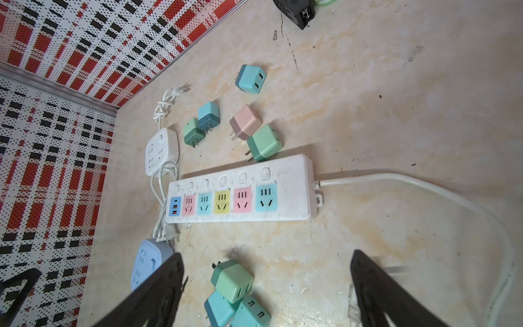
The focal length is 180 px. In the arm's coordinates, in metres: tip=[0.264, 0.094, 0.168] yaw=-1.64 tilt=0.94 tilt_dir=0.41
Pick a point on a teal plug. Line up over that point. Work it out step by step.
Teal plug: pixel (249, 79)
Spot straight below the gripper: (332, 242)
Gap right in the picture ~ -0.105 m
Gap up in the picture ~ 0.250 m
Picture right, in the arm's axes = (cos(yaw), sin(yaw)) = (cos(-1.64), sin(-1.64)) = (-0.069, -0.998)
Picture up, in the arm's axes = (-sin(yaw), cos(yaw)) = (0.998, -0.069)
Move = gap right * picture right + gap up * picture up = -0.105 * (-0.069, -0.998) + 0.250 * (0.998, -0.069) = (0.257, 0.088) m
Target = tip + move = (0.264, 0.094) + (0.257, 0.088) = (0.521, 0.182) m
Length of the move = sqrt(0.257**2 + 0.088**2) = 0.272 m
Lined up before moving (within 0.02 m)? 0.272 >= 0.02, so no
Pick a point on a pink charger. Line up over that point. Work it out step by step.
Pink charger: pixel (246, 121)
Spot straight below the gripper: (332, 242)
Gap right in the picture ~ -0.111 m
Gap up in the picture ~ 0.174 m
Picture right, in the arm's axes = (cos(yaw), sin(yaw)) = (cos(-1.64), sin(-1.64)) = (-0.069, -0.998)
Picture up, in the arm's axes = (-sin(yaw), cos(yaw)) = (0.998, -0.069)
Move = gap right * picture right + gap up * picture up = -0.111 * (-0.069, -0.998) + 0.174 * (0.998, -0.069) = (0.181, 0.099) m
Target = tip + move = (0.264, 0.094) + (0.181, 0.099) = (0.445, 0.193) m
Length of the move = sqrt(0.181**2 + 0.099**2) = 0.206 m
Lined up before moving (within 0.02 m)? 0.206 >= 0.02, so no
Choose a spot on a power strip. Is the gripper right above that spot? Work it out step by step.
Power strip: pixel (265, 191)
Spot straight below the gripper: (332, 242)
Gap right in the picture ~ -0.074 m
Gap up in the picture ~ 0.060 m
Picture right, in the arm's axes = (cos(yaw), sin(yaw)) = (cos(-1.64), sin(-1.64)) = (-0.069, -0.998)
Picture up, in the arm's axes = (-sin(yaw), cos(yaw)) = (0.998, -0.069)
Move = gap right * picture right + gap up * picture up = -0.074 * (-0.069, -0.998) + 0.060 * (0.998, -0.069) = (0.065, 0.070) m
Target = tip + move = (0.264, 0.094) + (0.065, 0.070) = (0.329, 0.164) m
Length of the move = sqrt(0.065**2 + 0.070**2) = 0.096 m
Lined up (within 0.02 m)? 0.096 >= 0.02, so no
